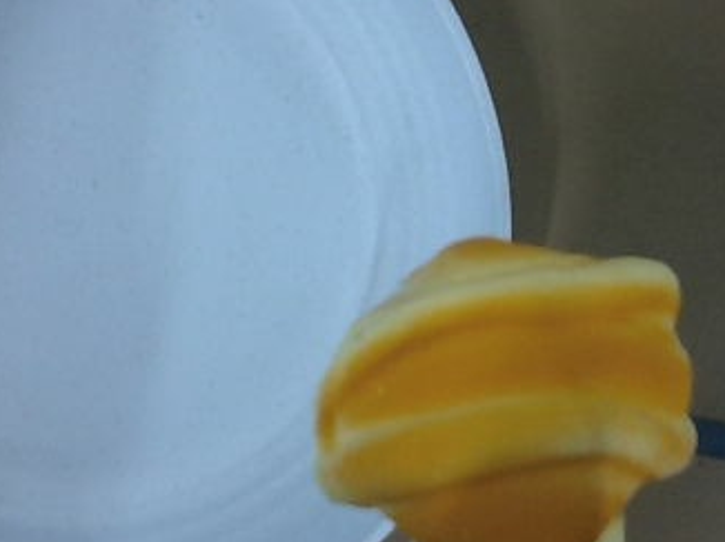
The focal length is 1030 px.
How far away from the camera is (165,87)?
0.230 meters

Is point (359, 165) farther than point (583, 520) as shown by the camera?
Yes

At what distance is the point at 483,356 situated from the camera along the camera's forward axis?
0.460 feet

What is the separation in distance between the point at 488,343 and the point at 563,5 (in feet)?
0.383

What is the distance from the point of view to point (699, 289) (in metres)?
0.253

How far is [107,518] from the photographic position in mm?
263

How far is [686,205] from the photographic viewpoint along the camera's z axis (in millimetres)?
246

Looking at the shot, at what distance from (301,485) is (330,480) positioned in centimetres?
10.6

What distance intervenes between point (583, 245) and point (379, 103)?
0.062m

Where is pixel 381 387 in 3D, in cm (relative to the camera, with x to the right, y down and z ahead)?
(0.3, 1.6, 14.4)

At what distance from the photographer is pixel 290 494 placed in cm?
25.3

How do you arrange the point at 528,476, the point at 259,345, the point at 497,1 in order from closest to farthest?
the point at 528,476 < the point at 497,1 < the point at 259,345

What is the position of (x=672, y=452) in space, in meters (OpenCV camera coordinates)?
(0.043, 0.025, 0.144)

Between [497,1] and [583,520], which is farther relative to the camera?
[497,1]

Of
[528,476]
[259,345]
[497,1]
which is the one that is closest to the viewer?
[528,476]

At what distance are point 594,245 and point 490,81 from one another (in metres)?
0.048

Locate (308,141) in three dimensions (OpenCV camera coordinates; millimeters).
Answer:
(-12, -30, 235)

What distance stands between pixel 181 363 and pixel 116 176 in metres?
0.047

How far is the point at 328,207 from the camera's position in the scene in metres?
0.240

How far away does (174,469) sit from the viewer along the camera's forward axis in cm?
26.0

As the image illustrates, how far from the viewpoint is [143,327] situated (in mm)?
248

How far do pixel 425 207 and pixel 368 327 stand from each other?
82 millimetres

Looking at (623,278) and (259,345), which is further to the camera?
(259,345)
